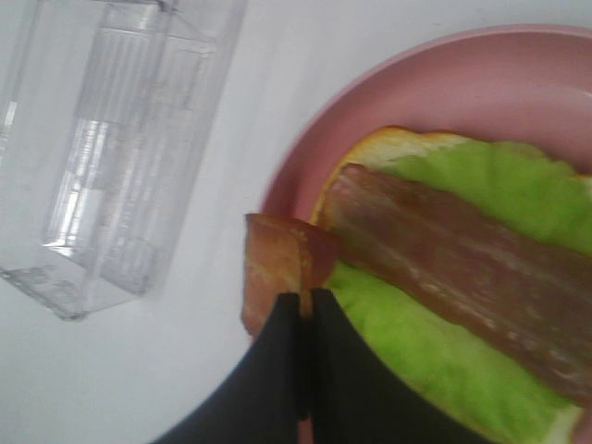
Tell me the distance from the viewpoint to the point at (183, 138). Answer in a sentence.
From the viewpoint of this photo, the point at (183, 138) is 298 mm away.
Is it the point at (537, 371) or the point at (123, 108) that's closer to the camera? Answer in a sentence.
In this photo, of the point at (537, 371) and the point at (123, 108), the one closer to the camera is the point at (537, 371).
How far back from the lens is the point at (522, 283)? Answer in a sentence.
The point at (522, 283) has a depth from the camera of 164 mm.
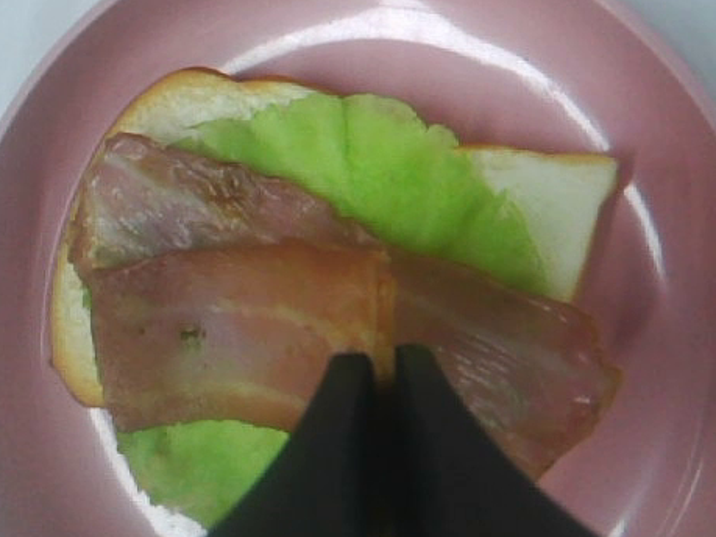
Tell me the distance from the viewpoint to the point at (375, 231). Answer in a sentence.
From the viewpoint of this photo, the point at (375, 231) is 186 mm away.
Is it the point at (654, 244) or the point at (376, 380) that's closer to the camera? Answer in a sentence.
In this photo, of the point at (654, 244) and the point at (376, 380), the one closer to the camera is the point at (376, 380).
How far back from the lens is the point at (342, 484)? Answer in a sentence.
The point at (342, 484) has a depth from the camera of 83 mm.
